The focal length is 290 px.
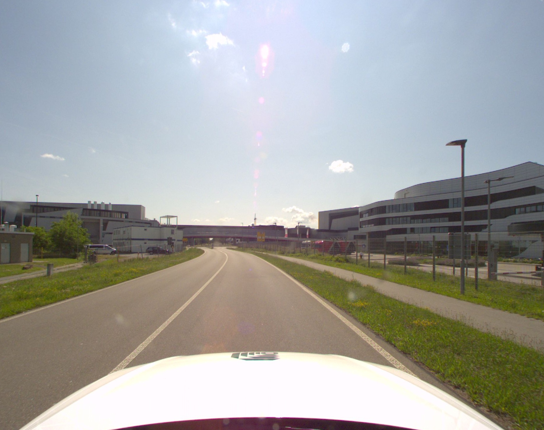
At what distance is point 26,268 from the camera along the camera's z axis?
2417 centimetres

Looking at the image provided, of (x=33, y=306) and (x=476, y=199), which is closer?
(x=33, y=306)

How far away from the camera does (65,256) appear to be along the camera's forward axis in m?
41.7

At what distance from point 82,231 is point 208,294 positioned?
5306 centimetres

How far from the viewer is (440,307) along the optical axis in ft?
25.0

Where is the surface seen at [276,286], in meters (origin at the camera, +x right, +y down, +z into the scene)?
(0.14, 2.54, 10.23)

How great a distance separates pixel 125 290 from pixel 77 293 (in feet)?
4.70

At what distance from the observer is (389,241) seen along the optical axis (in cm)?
1812

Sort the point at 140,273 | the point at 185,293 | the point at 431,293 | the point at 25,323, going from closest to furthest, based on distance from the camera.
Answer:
the point at 25,323
the point at 185,293
the point at 431,293
the point at 140,273

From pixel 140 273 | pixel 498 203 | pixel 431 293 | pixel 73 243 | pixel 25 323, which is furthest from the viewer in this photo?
pixel 498 203

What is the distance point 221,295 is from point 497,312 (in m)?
7.10

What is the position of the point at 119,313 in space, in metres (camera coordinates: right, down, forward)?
(-3.46, 2.20, 6.10)

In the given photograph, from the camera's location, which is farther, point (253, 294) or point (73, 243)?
point (73, 243)

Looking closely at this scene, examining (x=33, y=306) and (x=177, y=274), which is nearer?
(x=33, y=306)

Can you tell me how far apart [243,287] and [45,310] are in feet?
18.9

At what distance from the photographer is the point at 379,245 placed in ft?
64.2

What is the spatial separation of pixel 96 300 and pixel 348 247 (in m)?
21.2

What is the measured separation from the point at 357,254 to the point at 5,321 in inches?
863

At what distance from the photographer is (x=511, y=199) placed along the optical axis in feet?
254

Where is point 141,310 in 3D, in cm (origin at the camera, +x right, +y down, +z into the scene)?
(-315, 226, 650)

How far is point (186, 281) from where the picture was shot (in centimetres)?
1170

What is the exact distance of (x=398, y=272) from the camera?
1687cm

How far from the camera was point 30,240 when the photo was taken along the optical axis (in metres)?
30.5
